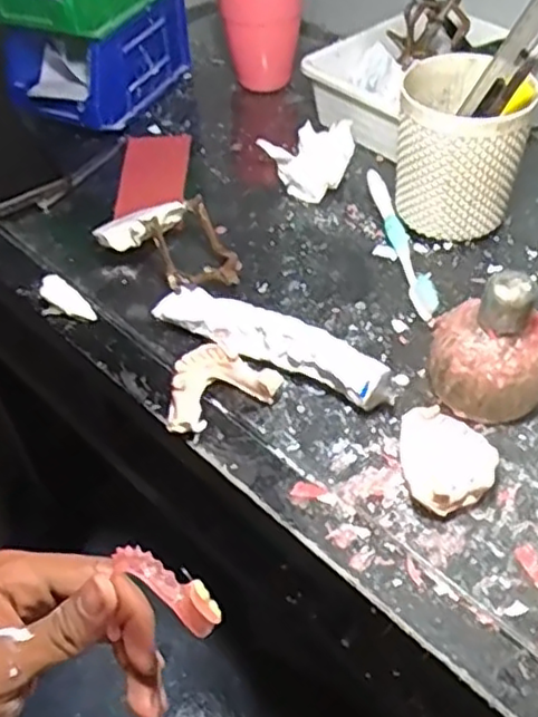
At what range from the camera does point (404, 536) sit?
16.42 inches

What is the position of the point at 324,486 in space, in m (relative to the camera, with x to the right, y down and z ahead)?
(0.033, 0.076, 0.442)

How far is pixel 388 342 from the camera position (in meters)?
0.519

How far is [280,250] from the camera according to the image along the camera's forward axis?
0.585 metres

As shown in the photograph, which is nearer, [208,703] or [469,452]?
[469,452]

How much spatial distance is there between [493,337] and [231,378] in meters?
0.166

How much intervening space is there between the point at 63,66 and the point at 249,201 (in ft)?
0.718

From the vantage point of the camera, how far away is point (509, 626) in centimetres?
38.1

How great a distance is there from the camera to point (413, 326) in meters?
0.530

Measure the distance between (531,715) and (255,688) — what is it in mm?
348

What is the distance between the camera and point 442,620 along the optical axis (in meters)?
0.385

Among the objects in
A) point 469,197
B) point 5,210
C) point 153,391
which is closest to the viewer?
point 153,391

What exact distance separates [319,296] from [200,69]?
0.353 metres

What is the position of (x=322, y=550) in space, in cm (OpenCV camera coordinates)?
(3.0, 10.7, 41.6)

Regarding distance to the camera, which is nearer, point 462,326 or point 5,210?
point 462,326

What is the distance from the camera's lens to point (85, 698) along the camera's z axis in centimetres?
52.8

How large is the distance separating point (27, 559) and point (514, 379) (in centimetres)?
28.2

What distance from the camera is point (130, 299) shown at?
58.5 cm

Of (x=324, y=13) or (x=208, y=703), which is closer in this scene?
(x=208, y=703)

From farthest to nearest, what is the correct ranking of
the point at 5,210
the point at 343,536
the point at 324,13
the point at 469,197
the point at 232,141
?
the point at 324,13 → the point at 232,141 → the point at 5,210 → the point at 469,197 → the point at 343,536

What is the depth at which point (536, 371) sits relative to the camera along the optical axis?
0.441 metres

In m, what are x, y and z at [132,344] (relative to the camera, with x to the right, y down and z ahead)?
(-0.095, -0.010, 0.526)

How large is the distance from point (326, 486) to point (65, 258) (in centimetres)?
28.5
